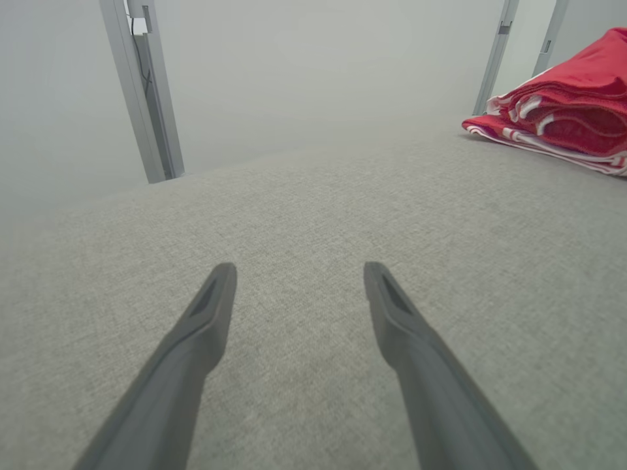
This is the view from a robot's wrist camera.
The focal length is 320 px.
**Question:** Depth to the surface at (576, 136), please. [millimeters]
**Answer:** Judging by eye, the surface at (576, 136) is 302 mm from the camera.

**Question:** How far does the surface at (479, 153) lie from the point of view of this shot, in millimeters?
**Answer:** Along the camera's viewing axis, the surface at (479, 153) is 325 mm out.

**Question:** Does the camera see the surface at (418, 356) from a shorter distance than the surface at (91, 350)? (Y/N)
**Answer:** Y

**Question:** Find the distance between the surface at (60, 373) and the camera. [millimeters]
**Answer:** Along the camera's viewing axis, the surface at (60, 373) is 108 mm out.

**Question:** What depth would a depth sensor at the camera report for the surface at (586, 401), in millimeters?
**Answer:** Relative to the camera, the surface at (586, 401) sits at a depth of 108 mm.

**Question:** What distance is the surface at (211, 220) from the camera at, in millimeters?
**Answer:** The picture puts the surface at (211, 220) at a depth of 203 mm.

